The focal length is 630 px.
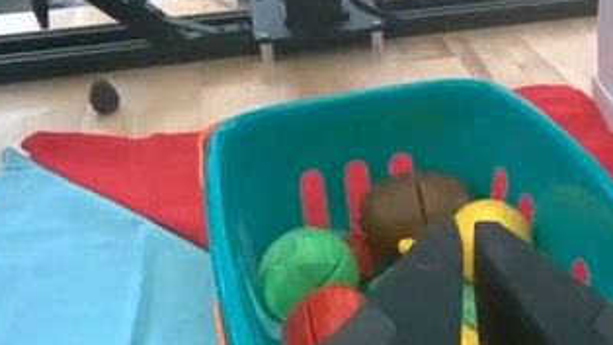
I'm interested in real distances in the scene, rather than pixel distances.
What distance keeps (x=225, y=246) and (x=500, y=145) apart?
16.7 centimetres

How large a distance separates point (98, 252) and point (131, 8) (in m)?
0.281

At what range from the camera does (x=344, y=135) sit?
0.362 metres

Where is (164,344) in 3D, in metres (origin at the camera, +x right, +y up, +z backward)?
(-0.069, -0.086, -0.336)

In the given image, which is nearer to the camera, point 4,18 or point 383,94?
point 383,94

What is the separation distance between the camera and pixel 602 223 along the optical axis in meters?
0.253

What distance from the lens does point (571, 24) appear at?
633 mm

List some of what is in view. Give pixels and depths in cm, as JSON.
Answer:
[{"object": "produce", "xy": [371, 242], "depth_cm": 35.6}]

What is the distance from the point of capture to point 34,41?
64.7 centimetres

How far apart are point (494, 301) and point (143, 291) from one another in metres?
0.307

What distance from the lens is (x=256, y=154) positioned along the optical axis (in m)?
0.344

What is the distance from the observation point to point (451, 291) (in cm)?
7.7

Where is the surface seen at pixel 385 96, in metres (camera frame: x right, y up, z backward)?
(0.045, 0.043, -0.355)

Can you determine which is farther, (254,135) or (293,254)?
(254,135)

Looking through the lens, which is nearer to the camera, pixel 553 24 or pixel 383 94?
pixel 383 94

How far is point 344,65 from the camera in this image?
0.594 m

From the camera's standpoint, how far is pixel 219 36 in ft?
2.035

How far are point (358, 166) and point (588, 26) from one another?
1.303 feet
